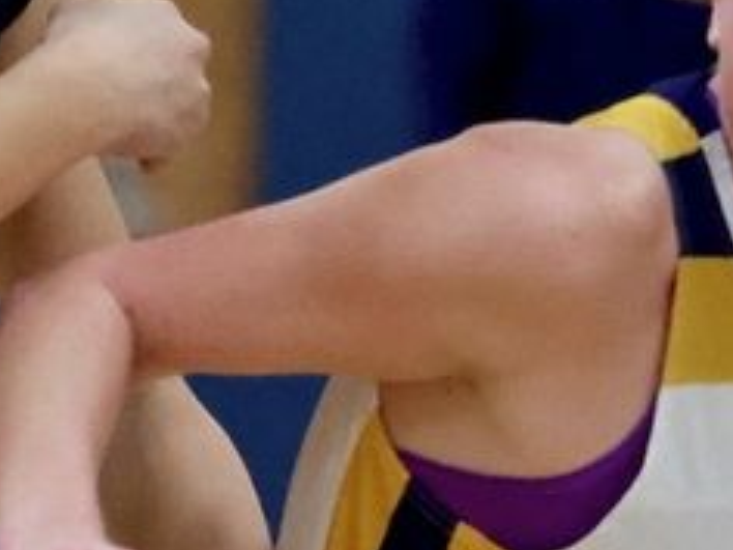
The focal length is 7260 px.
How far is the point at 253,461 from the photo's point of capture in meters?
20.3

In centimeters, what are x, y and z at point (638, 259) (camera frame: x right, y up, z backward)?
(22, 1, -575)

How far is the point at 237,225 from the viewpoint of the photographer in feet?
18.2

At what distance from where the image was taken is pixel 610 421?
5.78 meters

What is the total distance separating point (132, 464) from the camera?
240 inches

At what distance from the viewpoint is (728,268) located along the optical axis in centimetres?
587

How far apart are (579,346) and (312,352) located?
0.25 meters

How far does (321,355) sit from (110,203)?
554mm

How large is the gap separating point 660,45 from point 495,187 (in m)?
9.45

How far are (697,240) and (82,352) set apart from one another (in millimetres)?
692

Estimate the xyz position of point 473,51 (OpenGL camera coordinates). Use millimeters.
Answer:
(224, 468, -15207)

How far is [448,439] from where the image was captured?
5.84 meters

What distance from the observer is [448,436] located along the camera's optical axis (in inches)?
230

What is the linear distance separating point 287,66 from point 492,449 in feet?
50.3

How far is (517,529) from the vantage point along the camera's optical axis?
5.78 meters

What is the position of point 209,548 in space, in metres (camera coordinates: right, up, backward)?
(-0.13, -0.23, -6.03)

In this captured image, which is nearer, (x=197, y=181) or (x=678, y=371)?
(x=678, y=371)

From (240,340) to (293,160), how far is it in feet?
51.0

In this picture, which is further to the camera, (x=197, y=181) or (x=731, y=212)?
(x=197, y=181)

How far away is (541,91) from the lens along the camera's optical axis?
49.7ft
